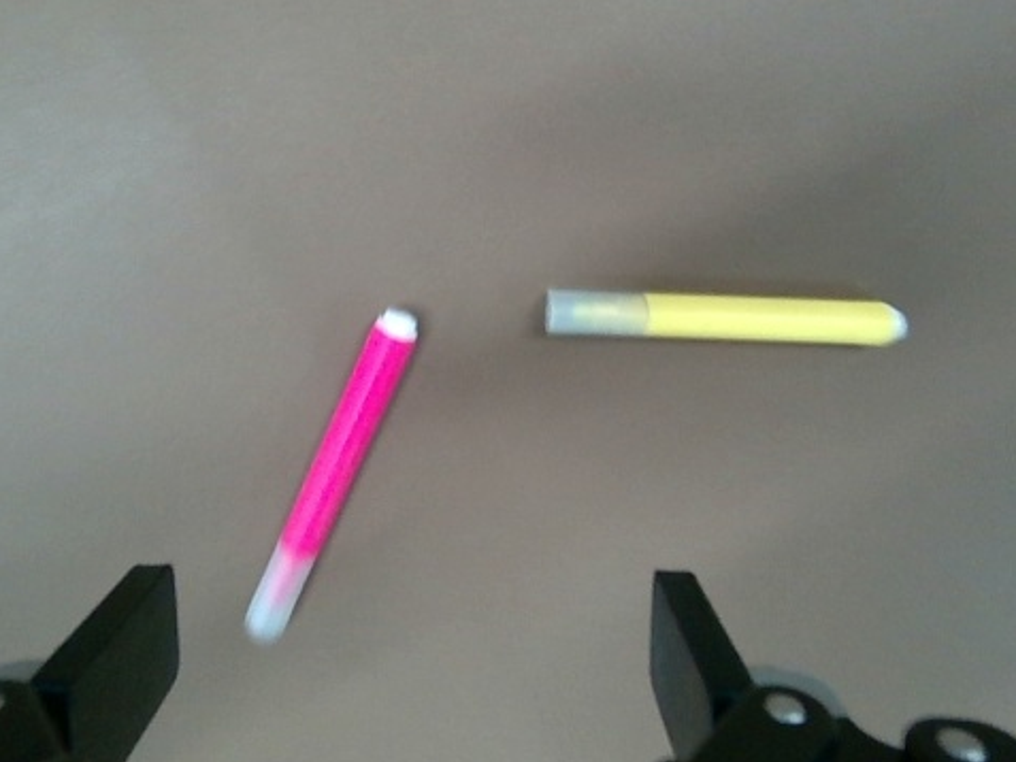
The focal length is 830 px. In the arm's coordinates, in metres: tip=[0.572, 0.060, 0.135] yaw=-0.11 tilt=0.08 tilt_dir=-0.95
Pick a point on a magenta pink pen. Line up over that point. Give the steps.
Magenta pink pen: pixel (390, 345)
Going straight down, the gripper lands at: (424, 384)
Offset right in the image ≈ -0.011 m
Offset up in the image ≈ 0.018 m
Image right, in the arm's axes = (cos(yaw), sin(yaw)) = (cos(-0.11), sin(-0.11)) = (0.994, -0.110)
Image up, in the arm's axes = (-sin(yaw), cos(yaw)) = (0.110, 0.994)
Move = offset right * image right + offset up * image up = -0.011 * (0.994, -0.110) + 0.018 * (0.110, 0.994) = (-0.009, 0.019) m
Goal = tip + move = (0.572, 0.060) + (-0.009, 0.019) = (0.563, 0.079) m
Distance to move = sqrt((-0.009)^2 + 0.019^2) = 0.021 m
Lined up to begin with (within 0.02 m)? 0.021 >= 0.02, so no
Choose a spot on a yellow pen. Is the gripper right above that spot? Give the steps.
Yellow pen: pixel (574, 313)
Going straight down, the gripper lands at: (424, 384)
Offset right in the image ≈ 0.054 m
Offset up in the image ≈ 0.028 m
Image right, in the arm's axes = (cos(yaw), sin(yaw)) = (cos(-0.11), sin(-0.11)) = (0.994, -0.110)
Image up, in the arm's axes = (-sin(yaw), cos(yaw)) = (0.110, 0.994)
Move = offset right * image right + offset up * image up = 0.054 * (0.994, -0.110) + 0.028 * (0.110, 0.994) = (0.057, 0.022) m
Goal = tip + move = (0.572, 0.060) + (0.057, 0.022) = (0.629, 0.082) m
Distance to move = sqrt(0.057^2 + 0.022^2) = 0.061 m
Lined up (within 0.02 m)? 0.061 >= 0.02, so no
